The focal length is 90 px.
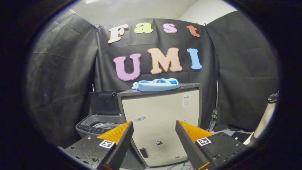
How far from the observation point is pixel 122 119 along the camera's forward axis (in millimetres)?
629

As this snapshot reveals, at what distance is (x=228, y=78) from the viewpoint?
815 mm

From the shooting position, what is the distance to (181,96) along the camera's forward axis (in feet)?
1.169

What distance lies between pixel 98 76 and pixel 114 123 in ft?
1.896

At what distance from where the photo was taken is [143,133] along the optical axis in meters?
0.347

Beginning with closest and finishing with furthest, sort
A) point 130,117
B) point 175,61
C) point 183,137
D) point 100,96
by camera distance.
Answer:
point 183,137 < point 130,117 < point 100,96 < point 175,61

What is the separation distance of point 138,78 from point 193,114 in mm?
642

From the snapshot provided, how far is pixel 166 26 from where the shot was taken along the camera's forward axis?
0.887 m

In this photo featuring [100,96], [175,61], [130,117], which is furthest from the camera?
[175,61]

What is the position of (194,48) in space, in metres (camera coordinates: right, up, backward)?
(0.536, 0.536, -0.905)

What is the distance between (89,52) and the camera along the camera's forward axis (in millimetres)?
692

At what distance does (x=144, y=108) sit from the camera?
0.349 m

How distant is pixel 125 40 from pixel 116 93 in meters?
0.686

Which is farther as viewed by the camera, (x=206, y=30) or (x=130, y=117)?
(x=206, y=30)

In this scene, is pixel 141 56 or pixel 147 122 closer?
pixel 147 122

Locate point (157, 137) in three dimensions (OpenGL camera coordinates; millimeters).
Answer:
(29, -295, -349)

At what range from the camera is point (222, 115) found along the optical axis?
2.999ft

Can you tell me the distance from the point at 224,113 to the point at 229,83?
1.789ft

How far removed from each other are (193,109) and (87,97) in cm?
89.0

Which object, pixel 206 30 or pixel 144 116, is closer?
pixel 144 116

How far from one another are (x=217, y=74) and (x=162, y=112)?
1084 millimetres

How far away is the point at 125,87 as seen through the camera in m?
0.856

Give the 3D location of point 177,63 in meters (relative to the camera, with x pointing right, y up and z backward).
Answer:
(0.288, 0.268, -0.877)
